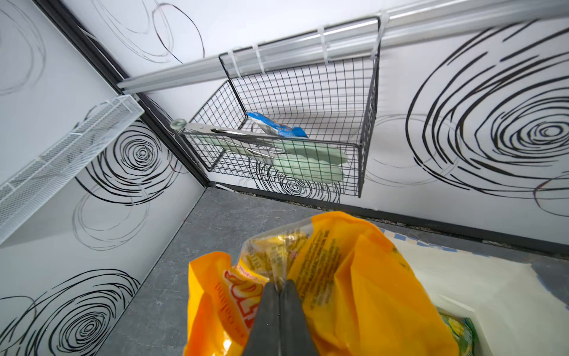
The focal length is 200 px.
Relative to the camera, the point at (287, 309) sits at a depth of 2.9 inches.
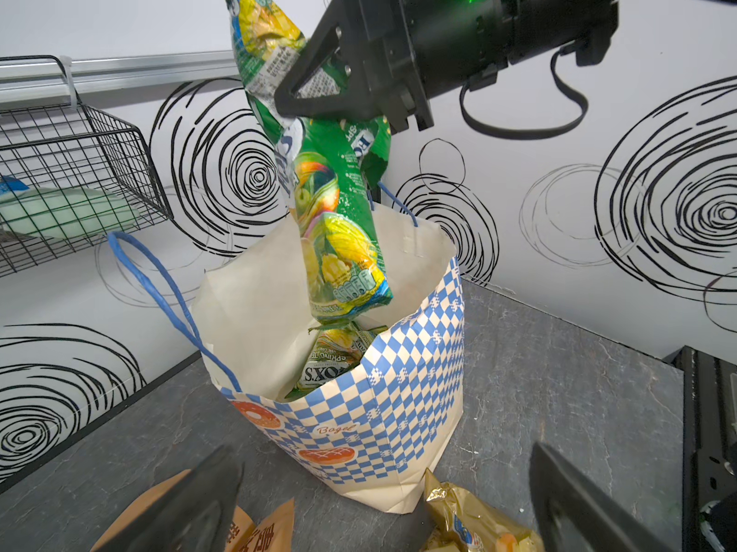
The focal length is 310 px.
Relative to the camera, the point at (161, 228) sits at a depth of 20.4 inches.
